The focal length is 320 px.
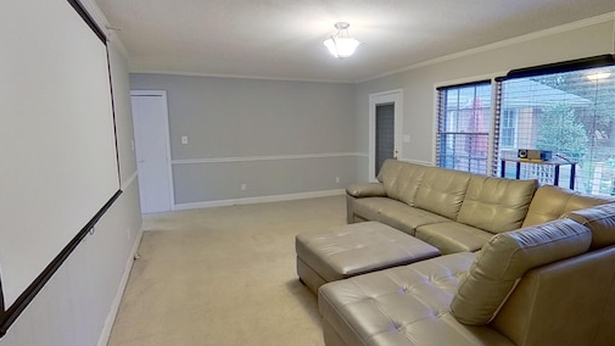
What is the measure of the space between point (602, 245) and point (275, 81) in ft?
16.6

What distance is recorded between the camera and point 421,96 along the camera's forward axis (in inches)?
182

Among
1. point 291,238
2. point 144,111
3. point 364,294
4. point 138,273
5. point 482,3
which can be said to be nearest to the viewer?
point 364,294

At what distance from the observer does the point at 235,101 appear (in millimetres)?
5535

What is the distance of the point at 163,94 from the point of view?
16.8 ft

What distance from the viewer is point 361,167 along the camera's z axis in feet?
21.1

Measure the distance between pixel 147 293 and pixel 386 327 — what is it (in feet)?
7.00

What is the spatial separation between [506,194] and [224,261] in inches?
109

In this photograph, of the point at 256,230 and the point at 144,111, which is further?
the point at 144,111

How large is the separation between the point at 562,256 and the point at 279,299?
1916mm

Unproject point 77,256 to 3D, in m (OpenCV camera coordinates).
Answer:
(-1.19, 0.43, 1.73)

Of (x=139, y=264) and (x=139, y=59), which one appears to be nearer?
(x=139, y=264)

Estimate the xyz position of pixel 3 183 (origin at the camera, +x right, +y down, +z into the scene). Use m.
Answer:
(-0.90, 0.03, 0.99)

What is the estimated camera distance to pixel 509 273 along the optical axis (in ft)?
4.24

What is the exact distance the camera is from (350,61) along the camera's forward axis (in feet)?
14.6

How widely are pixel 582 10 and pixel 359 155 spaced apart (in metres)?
4.23

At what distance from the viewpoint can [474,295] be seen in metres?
1.39

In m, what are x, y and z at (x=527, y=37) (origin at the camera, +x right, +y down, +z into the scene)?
(2.27, -1.39, 3.17)

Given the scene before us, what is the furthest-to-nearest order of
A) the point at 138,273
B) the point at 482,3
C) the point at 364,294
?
the point at 138,273
the point at 482,3
the point at 364,294

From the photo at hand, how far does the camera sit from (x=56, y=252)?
4.53 feet

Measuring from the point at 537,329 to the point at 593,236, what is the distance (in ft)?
1.79

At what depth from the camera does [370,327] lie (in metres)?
1.46
